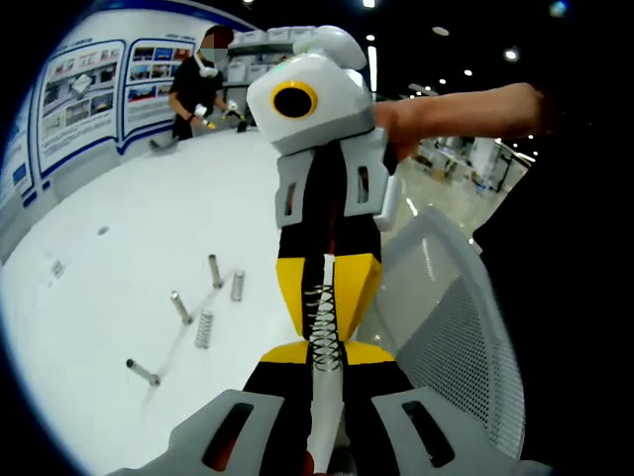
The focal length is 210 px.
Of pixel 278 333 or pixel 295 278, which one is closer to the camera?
pixel 295 278

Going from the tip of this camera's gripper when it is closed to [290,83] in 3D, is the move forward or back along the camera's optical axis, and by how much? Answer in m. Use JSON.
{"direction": "back", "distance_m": 0.027}

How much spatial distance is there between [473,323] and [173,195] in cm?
68.2

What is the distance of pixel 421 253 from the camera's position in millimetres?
309

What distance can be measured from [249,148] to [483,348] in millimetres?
1123

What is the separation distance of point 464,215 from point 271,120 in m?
3.852

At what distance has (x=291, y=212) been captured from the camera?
138 millimetres

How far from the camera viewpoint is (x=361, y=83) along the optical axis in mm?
101

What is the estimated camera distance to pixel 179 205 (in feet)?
1.433

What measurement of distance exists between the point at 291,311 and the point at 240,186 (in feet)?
1.764

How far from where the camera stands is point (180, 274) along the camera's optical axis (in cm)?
28.5

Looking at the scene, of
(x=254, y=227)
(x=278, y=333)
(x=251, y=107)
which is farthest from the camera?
(x=254, y=227)

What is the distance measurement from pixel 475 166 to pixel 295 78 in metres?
6.478

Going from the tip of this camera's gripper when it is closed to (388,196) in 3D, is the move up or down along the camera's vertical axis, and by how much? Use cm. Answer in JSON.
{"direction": "up", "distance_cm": 8.4}

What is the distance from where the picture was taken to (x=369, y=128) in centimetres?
12.0

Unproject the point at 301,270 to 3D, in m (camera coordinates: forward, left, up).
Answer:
(0.117, 0.011, -0.015)

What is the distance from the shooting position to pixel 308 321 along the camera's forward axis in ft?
0.367

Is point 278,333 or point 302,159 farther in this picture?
point 278,333

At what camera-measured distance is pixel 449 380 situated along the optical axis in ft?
0.489

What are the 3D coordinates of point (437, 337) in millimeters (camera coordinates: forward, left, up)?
(208, -140, -114)

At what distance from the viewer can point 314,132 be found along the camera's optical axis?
0.122 metres

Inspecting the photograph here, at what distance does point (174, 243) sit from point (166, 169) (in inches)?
20.07

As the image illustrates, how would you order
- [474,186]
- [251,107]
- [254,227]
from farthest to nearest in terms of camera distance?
[474,186], [254,227], [251,107]

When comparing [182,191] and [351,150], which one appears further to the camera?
[182,191]

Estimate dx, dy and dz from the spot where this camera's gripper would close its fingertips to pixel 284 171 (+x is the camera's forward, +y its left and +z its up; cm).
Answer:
(3.2, 3.0, 11.2)

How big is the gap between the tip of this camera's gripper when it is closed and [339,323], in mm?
21

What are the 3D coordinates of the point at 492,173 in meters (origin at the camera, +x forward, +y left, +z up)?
(4.183, -4.804, 1.956)
